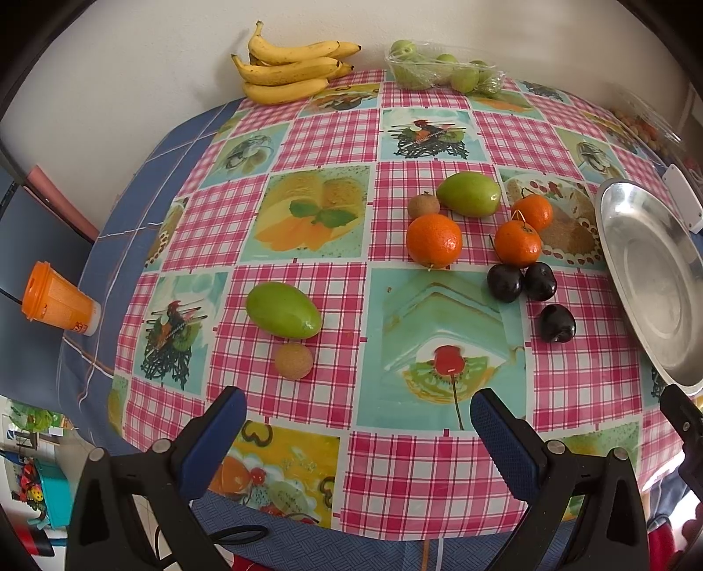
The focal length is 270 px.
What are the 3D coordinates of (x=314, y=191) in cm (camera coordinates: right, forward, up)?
(-4.1, 24.6, 11.6)

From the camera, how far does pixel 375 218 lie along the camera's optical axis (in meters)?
0.221

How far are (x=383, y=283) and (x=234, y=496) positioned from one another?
0.662 feet

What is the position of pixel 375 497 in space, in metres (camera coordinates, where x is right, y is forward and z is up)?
(0.012, 0.140, -0.119)

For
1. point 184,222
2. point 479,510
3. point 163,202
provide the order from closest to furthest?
point 479,510 < point 184,222 < point 163,202

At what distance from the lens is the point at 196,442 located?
0.066 meters

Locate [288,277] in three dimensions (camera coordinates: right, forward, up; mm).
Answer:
(-55, 214, 26)

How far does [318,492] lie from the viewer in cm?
14.7

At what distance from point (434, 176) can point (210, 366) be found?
0.264 metres

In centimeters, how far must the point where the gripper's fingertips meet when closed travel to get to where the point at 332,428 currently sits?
5.7

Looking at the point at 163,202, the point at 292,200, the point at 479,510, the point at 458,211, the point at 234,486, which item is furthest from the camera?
the point at 163,202

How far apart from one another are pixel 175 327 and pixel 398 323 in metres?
0.206

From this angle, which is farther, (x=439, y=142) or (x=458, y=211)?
(x=439, y=142)

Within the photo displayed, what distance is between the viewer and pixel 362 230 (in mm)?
219

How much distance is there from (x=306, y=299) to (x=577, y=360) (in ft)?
0.670

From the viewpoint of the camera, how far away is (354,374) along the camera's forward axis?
17.6 centimetres

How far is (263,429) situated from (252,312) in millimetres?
84

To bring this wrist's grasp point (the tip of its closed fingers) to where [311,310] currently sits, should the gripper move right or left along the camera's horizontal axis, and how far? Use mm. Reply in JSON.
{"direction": "left", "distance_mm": 30}

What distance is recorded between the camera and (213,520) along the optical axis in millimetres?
145

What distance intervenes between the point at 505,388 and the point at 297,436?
14.3 centimetres

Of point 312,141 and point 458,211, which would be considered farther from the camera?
point 312,141

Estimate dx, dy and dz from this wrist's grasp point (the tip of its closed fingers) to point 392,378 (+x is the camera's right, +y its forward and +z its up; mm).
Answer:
(24, 40, -10)

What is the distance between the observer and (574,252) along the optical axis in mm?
176

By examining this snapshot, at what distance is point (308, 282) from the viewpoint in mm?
209

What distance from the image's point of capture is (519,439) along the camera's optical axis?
0.067 m

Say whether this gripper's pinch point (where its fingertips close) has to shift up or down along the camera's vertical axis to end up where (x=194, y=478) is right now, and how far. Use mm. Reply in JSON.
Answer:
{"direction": "down", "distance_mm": 17}
